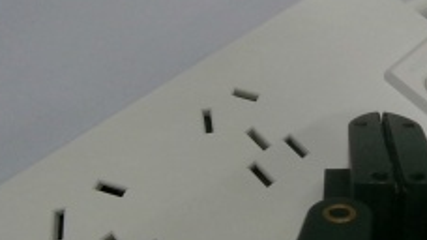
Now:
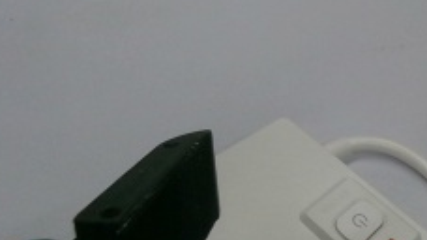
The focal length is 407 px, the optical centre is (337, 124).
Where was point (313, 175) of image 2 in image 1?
[395, 32]
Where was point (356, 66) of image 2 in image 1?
out of view
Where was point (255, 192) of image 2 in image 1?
[331, 50]
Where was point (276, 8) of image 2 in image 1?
out of view
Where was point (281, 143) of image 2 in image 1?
out of view
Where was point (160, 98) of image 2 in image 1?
out of view
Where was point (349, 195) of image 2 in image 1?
out of view
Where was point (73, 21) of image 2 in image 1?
out of view
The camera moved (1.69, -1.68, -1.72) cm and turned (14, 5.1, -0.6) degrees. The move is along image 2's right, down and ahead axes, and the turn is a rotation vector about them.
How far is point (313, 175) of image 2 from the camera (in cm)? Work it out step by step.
Match in image 1: (395, 32)
Lens distortion: small
With the camera's turn undone = (395, 32) rotated by (-14, -5.1, 0.6) degrees = (358, 134)
Parallax in x = 358 - 313 = 45 px
Pixels from centre = 358 - 337 = 21 px
Depth = (focal length * move right - pixels from centre * move ahead) / parallax = (407 * 1.69 - 21 * (-1.72)) / 45 = (687.83 - (-36.12)) / 45 = 723.95 / 45 = 16.1 cm
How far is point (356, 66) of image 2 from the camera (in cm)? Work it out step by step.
Match in image 1: out of view, so can't triangulate
Depth by eye: about 25.7 cm
